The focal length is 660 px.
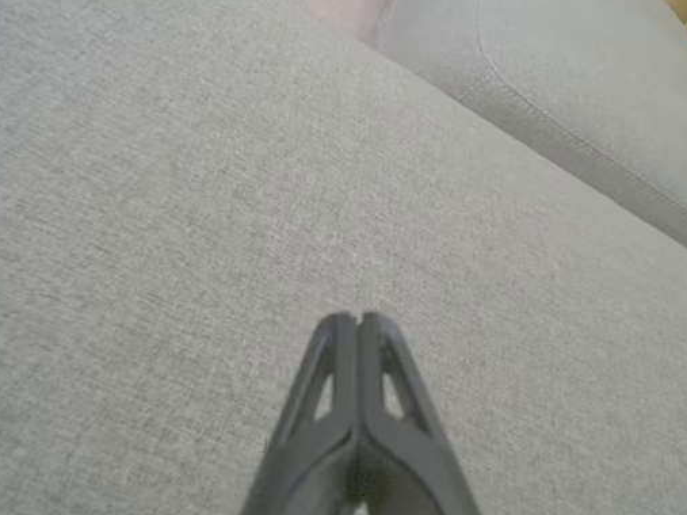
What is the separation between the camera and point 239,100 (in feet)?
0.904

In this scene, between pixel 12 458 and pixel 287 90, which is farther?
pixel 287 90

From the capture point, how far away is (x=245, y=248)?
8.61 inches

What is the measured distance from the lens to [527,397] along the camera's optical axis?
0.238 meters

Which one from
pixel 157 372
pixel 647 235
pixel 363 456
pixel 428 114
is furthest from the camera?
pixel 647 235

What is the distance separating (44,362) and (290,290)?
79mm

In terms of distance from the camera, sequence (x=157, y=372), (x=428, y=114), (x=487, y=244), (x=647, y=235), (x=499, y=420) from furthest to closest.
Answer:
(x=647, y=235)
(x=428, y=114)
(x=487, y=244)
(x=499, y=420)
(x=157, y=372)

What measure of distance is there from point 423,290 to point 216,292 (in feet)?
0.273

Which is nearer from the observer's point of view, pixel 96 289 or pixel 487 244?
pixel 96 289

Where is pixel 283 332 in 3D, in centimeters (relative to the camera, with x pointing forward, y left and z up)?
(20.3, 1.8, -2.3)

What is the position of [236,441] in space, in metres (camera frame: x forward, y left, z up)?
(0.173, 0.028, -0.048)

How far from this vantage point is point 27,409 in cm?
15.3

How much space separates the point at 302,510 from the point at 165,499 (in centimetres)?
10.0

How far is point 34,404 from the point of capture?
155mm

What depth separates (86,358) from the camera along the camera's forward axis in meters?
0.167

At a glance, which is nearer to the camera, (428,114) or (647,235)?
(428,114)

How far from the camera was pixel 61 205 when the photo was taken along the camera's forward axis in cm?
19.5

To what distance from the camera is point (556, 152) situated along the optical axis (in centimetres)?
62.5

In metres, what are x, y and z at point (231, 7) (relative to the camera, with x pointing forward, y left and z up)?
(0.339, 0.057, 0.127)

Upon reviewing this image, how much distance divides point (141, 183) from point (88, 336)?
0.062 m

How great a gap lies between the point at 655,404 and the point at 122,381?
21.9 centimetres

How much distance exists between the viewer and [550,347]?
265mm

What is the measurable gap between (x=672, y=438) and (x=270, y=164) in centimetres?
19.7
